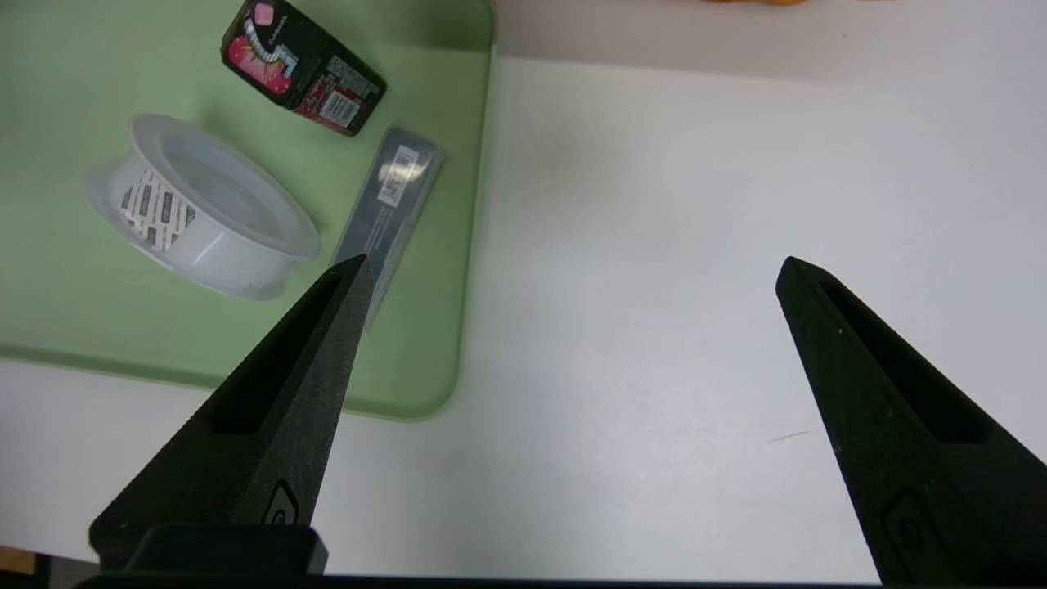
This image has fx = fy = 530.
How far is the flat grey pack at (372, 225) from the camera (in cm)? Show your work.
Real span ≈ 3.6 cm
Edge pixels: (351, 216), (407, 240)
Span in pixels = √((407 - 351)² + (240 - 216)²) = 61 px
Distance from the camera = focal length · real span / span in pixels = 530 · 3.6 / 61 = 31.3 cm
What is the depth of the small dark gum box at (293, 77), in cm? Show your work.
Real span ≈ 4.1 cm
Edge pixels: (275, 102), (328, 32)
Span in pixels = √((328 - 275)² + (102 - 32)²) = 88 px
Distance from the camera = focal length · real span / span in pixels = 530 · 4.1 / 88 = 24.7 cm
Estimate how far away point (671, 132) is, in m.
0.310
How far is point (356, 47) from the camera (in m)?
0.321
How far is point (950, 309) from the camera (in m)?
0.301
